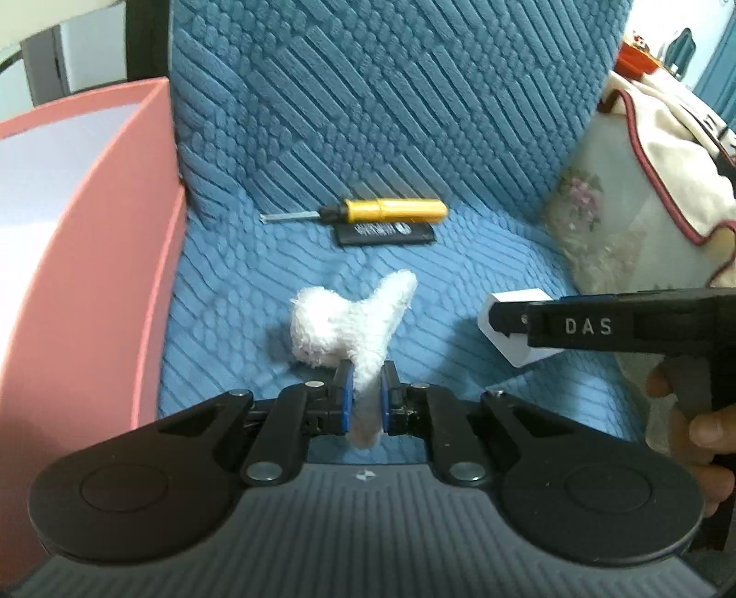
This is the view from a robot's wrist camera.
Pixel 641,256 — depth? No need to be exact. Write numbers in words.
Two hundred thirty-three millimetres
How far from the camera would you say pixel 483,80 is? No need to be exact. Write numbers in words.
Two hundred twenty-four millimetres
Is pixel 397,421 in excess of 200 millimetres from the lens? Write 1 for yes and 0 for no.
0
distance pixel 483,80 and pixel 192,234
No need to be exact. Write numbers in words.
Two hundred fifty-three millimetres
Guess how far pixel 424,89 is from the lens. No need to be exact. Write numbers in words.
Two hundred twenty-four millimetres
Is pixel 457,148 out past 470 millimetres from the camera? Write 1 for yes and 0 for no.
0
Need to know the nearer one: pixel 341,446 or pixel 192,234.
Pixel 341,446
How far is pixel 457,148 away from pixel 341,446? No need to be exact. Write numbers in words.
Two hundred forty-two millimetres
